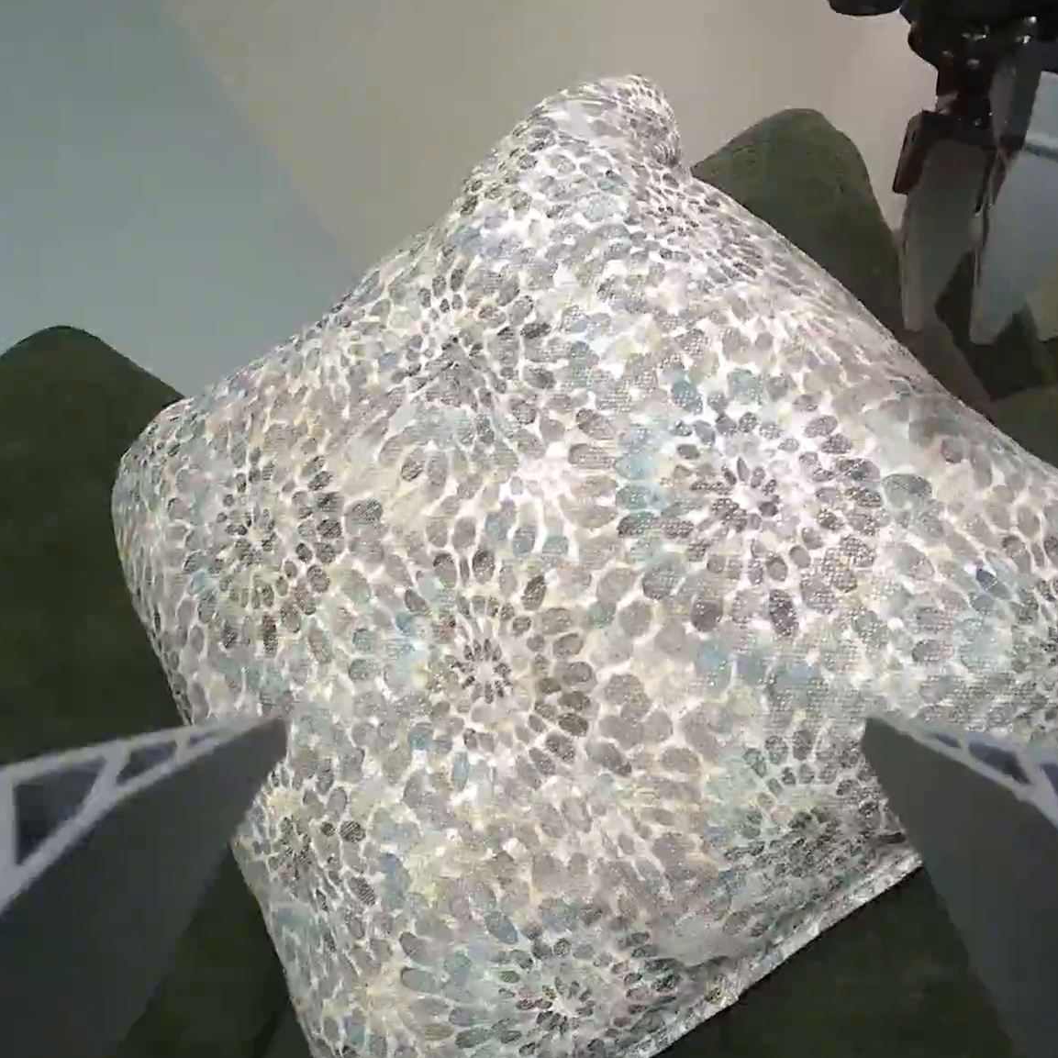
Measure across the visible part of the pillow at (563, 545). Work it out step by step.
Actual span ≈ 36.2 cm
Edge pixels: (375, 266), (825, 934)
Apparent span = √((825 − 375)² + (934 − 266)²) = 805 px
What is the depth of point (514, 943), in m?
0.327
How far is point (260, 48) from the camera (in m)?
1.517
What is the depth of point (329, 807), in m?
0.350
